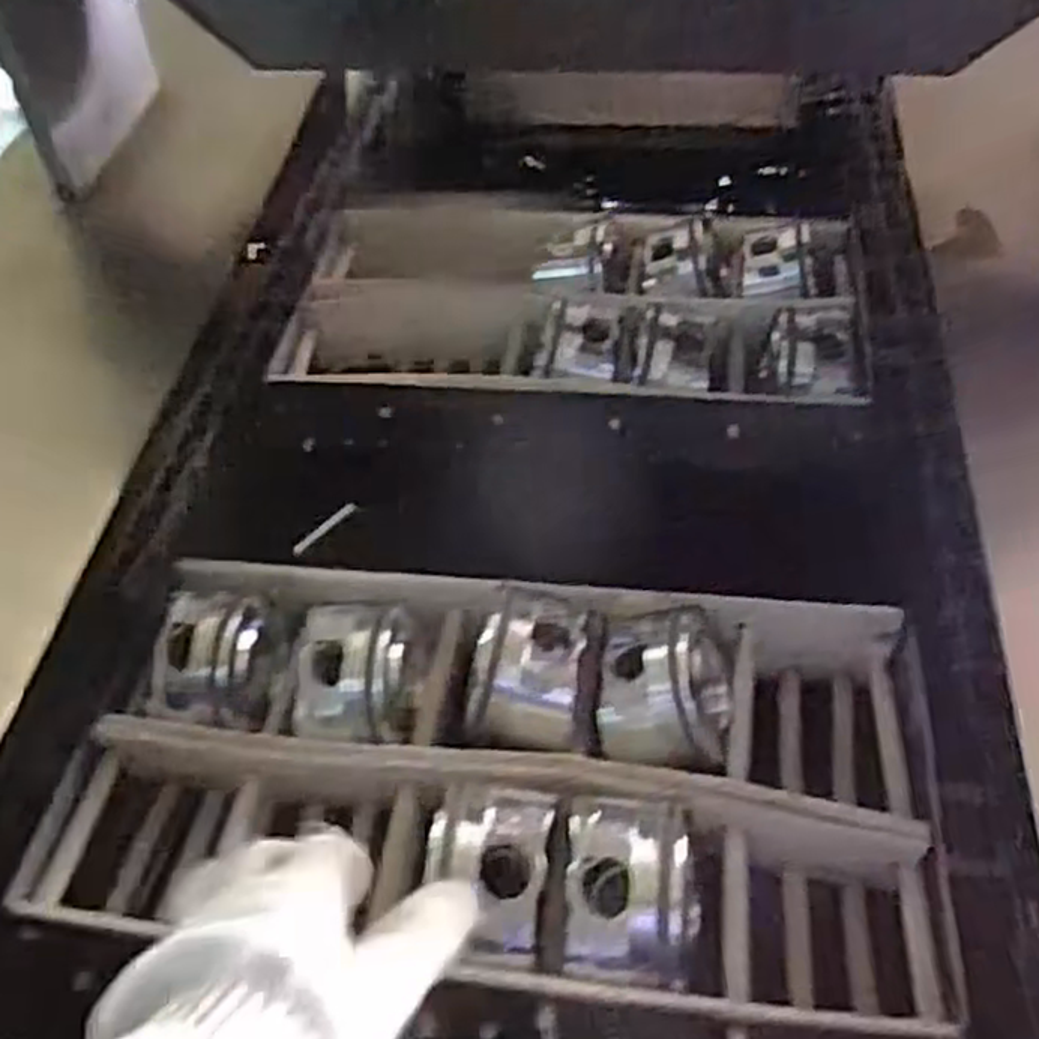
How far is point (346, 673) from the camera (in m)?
0.520
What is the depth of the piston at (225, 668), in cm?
56.6
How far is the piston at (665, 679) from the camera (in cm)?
54.2
